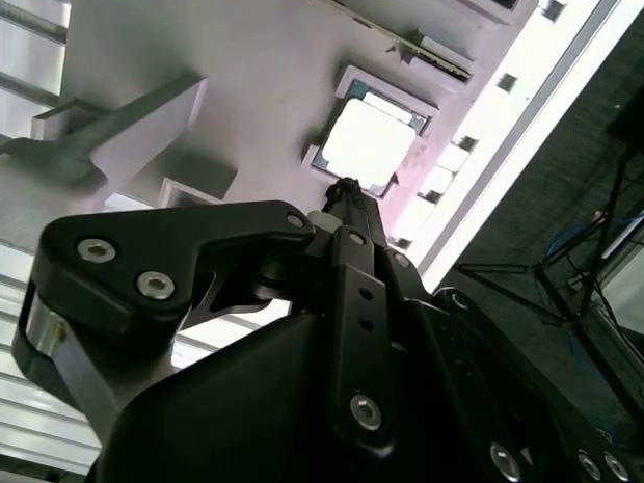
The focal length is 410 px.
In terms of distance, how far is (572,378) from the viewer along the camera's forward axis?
156.2 cm

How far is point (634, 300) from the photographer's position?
3.873ft

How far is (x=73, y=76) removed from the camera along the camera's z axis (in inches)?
9.15

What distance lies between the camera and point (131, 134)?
0.16 meters

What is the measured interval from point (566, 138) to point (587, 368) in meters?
0.94

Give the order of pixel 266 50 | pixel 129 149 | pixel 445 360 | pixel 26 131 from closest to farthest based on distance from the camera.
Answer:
pixel 445 360
pixel 129 149
pixel 266 50
pixel 26 131

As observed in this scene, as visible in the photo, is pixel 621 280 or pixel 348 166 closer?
pixel 348 166

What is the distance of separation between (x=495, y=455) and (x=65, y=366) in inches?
3.05

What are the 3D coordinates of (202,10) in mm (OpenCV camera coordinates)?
(-63, -120, 212)

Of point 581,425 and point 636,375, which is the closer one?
point 581,425

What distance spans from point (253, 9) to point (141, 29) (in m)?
0.06

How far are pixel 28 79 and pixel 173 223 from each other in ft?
0.73

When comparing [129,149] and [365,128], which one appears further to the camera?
[365,128]

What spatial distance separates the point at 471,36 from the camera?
0.697 ft

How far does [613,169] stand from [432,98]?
1.16 meters

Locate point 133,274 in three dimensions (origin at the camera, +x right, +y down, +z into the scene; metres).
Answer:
(-0.034, 0.006, 0.075)

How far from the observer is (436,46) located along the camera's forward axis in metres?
0.20

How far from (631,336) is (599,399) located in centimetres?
46.4

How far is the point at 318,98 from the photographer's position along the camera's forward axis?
233 mm

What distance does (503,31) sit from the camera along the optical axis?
21.1 cm

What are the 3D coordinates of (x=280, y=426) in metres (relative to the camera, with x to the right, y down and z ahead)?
(-0.006, 0.029, 0.065)

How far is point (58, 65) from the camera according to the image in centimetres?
23.4

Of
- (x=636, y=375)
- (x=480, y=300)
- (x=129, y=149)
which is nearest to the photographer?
(x=129, y=149)
